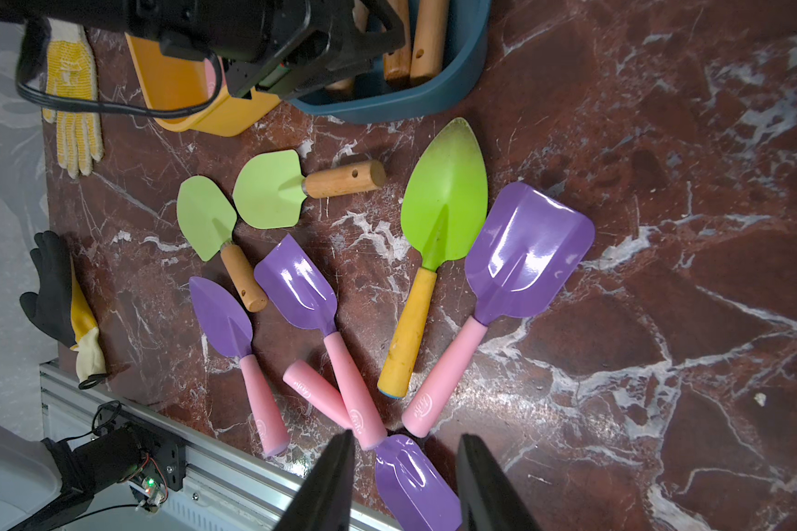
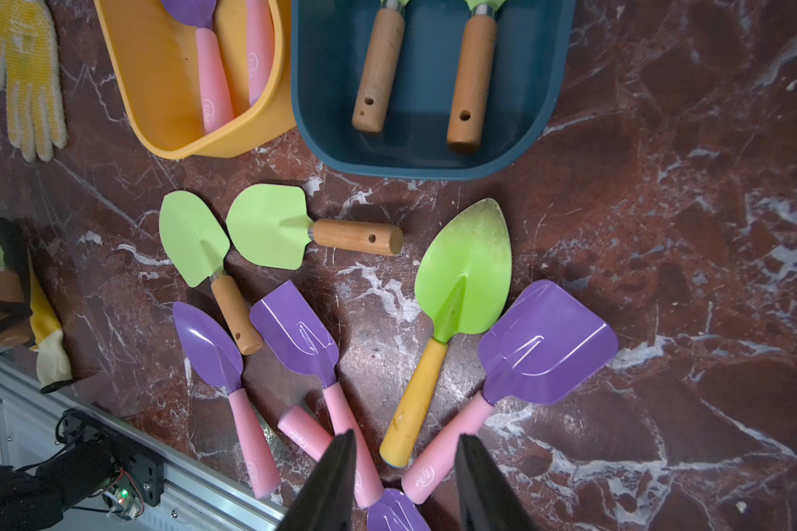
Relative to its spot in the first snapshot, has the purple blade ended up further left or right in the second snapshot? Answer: Left
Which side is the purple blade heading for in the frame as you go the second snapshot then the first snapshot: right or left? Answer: Right
